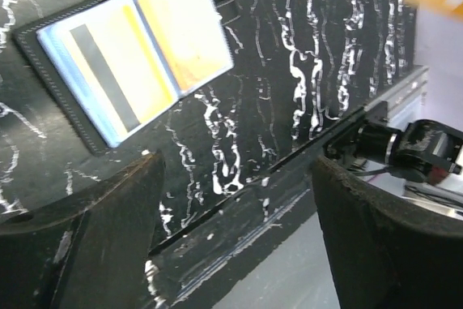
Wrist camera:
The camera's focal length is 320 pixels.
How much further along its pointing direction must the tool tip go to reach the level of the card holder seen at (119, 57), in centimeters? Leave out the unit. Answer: 10.0
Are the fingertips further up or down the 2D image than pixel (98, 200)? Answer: up
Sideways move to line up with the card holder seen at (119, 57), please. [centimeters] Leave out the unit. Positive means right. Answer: -8.8
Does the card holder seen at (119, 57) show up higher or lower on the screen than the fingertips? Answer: higher
